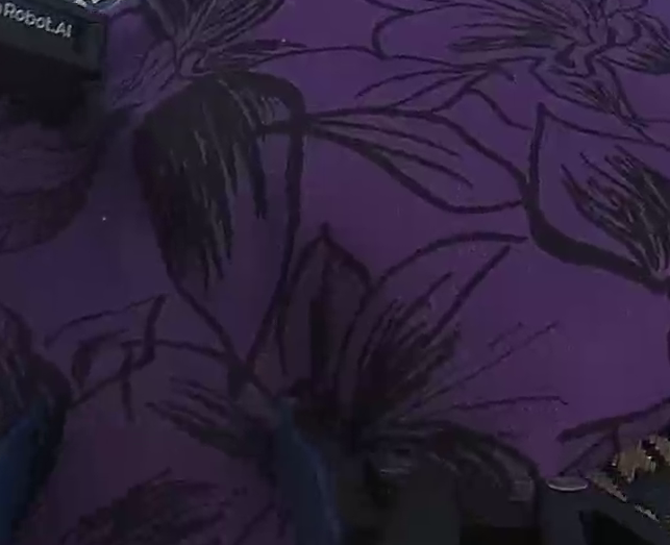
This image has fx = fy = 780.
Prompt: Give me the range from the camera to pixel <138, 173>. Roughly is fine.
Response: 201 millimetres

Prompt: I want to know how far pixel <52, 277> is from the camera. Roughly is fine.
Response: 184 millimetres

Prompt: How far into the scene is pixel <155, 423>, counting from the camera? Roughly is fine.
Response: 156 millimetres

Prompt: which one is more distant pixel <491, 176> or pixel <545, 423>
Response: Pixel <491, 176>

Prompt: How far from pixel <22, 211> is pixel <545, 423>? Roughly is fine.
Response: 144 millimetres

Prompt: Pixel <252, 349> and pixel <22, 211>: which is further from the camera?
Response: Pixel <22, 211>

